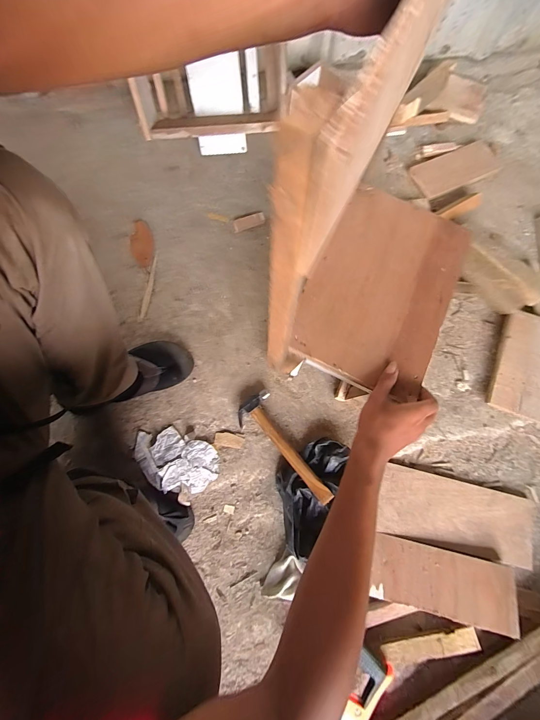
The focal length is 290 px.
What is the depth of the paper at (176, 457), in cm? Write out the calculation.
Edges: (134, 458), (219, 458)
Physical span across the view ≈ 17.5 cm
Apparent span = 219 − 134 = 85 px
Depth = focal length × physical span ÷ apparent span = 290 × 17.5 ÷ 85 = 59.7 cm
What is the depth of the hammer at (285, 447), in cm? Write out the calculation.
Edges: (253, 396), (323, 505)
Physical span across the view ≈ 26.6 cm
Apparent span = √((323 − 253)² + (505 − 396)²) = 130 px
Depth = focal length × physical span ÷ apparent span = 290 × 26.6 ÷ 130 = 59.3 cm
